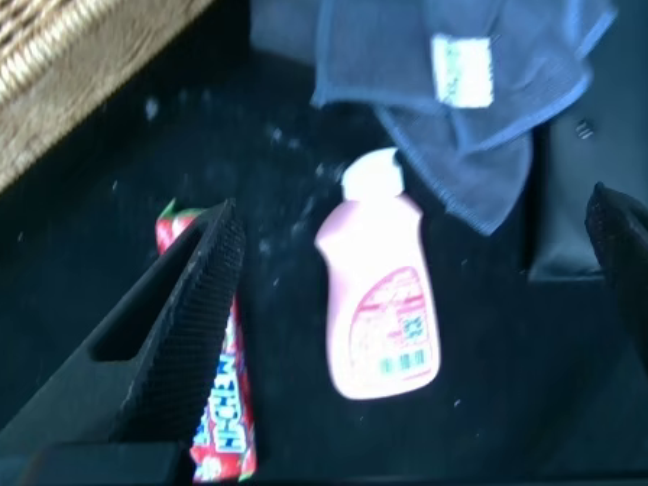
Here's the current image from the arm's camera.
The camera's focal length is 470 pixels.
Q: If you numbered the red snack packet seen at <223, 456> and the small pink bottle seen at <384, 349> from right to left, which would get number 1: the red snack packet seen at <223, 456> or the small pink bottle seen at <384, 349>?
A: The small pink bottle
Q: The arm nudges the red snack packet seen at <223, 456> directly toward the small pink bottle seen at <384, 349>. In which image direction does the red snack packet seen at <223, 456> move, left or right?
A: Right
